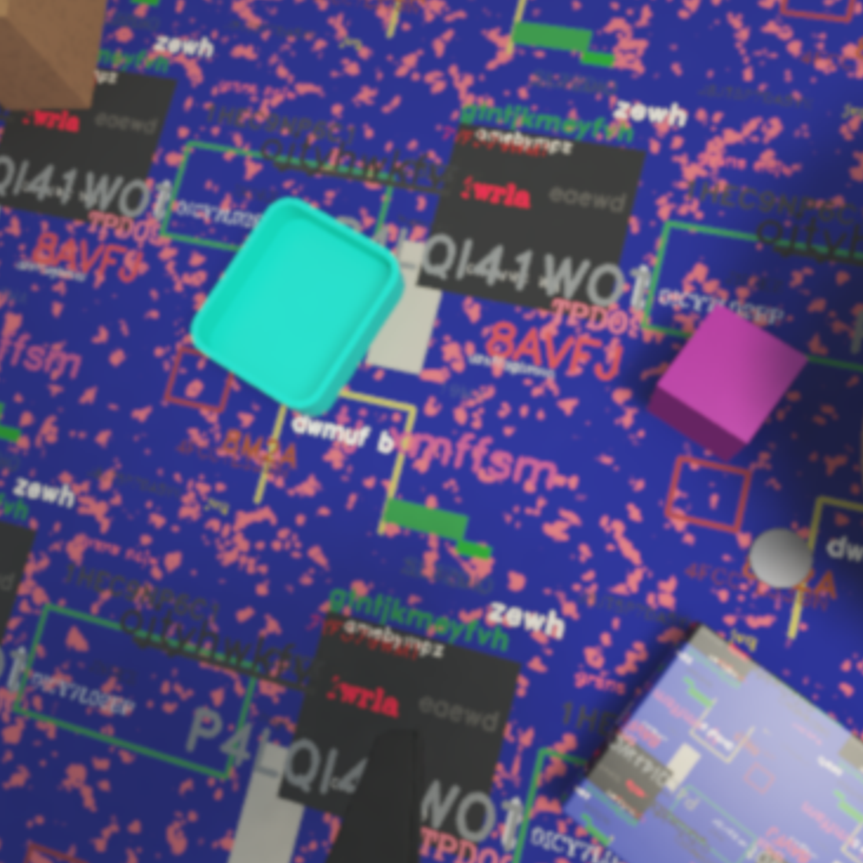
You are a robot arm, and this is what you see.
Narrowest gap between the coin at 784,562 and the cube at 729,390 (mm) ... 27 millimetres
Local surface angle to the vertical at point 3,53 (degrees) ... 0°
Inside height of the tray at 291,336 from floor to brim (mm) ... 12 millimetres
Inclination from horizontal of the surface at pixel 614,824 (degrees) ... 0°
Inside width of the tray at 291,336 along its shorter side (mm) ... 55 millimetres
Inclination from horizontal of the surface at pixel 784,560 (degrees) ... 0°
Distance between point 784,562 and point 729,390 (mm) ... 65 millimetres
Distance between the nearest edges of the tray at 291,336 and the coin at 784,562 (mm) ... 157 millimetres
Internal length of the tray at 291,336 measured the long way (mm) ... 64 millimetres
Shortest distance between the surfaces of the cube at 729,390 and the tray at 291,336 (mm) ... 103 millimetres
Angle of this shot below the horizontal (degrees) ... 75°
